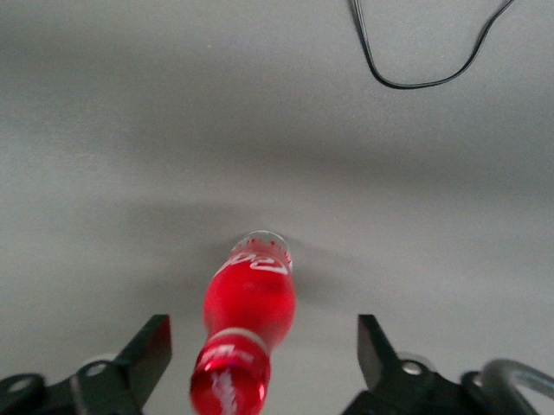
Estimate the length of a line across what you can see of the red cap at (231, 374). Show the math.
Actual size ≈ 2.6 cm
Opposite edges: (193, 374), (269, 374)
Apparent size = 269 - 193 = 76 px
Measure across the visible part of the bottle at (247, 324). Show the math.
Actual size ≈ 4.0 cm
Opposite edges: (204, 317), (286, 332)
Apparent size = √((286 - 204)² + (332 - 317)²) = 83 px
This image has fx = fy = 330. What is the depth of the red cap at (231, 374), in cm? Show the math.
Depth = focal length · actual size / apparent size = 330 · 2.6 / 76 = 11.3 cm
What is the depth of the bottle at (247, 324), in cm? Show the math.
Depth = focal length · actual size / apparent size = 330 · 4.0 / 83 = 15.9 cm
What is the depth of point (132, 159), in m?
0.28
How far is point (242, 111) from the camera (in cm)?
27.2
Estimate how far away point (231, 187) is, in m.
0.28
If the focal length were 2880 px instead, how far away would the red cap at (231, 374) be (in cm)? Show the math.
Depth = focal length · actual size / apparent size = 2880 · 2.6 / 76 = 98.5 cm
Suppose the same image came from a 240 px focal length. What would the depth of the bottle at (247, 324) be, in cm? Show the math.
Depth = focal length · actual size / apparent size = 240 · 4.0 / 83 = 11.6 cm
